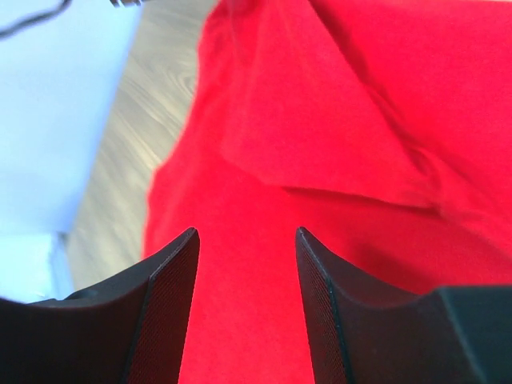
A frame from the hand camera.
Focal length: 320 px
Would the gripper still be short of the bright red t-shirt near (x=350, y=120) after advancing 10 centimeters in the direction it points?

No

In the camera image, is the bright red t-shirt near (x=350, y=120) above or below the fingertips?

The bright red t-shirt near (x=350, y=120) appears above the fingertips in the camera image.

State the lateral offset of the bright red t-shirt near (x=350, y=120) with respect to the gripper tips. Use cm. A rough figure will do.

About 5 centimeters to the right, I think.

